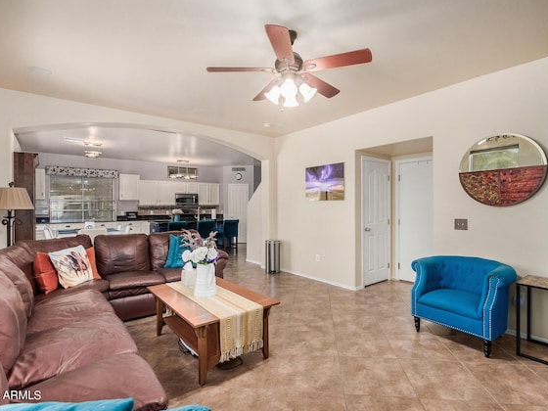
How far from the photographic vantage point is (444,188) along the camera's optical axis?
3.34 meters

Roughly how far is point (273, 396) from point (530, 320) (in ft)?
8.31

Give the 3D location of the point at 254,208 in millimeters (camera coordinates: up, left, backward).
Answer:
(-79, 424, -6676)

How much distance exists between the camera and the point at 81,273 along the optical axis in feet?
10.5

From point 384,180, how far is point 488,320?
9.15 ft

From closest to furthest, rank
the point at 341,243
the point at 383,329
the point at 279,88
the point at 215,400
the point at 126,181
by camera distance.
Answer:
the point at 215,400 → the point at 279,88 → the point at 383,329 → the point at 341,243 → the point at 126,181

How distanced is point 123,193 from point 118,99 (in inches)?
202

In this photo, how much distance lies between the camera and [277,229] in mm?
5835

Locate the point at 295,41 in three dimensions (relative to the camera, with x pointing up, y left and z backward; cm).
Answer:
(135, -18, -239)

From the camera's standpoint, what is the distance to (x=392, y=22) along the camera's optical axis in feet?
6.89

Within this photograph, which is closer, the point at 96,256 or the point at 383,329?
the point at 383,329

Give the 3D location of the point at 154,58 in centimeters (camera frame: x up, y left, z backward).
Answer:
(134, 109, -270)

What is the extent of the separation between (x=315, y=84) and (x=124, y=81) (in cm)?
213

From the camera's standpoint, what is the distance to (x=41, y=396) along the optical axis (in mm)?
1270

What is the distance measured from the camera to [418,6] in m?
1.93

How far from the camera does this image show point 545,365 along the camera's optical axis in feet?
7.41

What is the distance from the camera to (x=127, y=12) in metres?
2.06

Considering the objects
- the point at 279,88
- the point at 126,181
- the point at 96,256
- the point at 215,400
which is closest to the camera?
the point at 215,400

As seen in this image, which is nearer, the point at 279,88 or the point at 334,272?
the point at 279,88

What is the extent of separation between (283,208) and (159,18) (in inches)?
157

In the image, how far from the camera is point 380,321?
3211mm

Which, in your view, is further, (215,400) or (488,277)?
(488,277)

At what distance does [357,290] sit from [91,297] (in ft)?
11.1
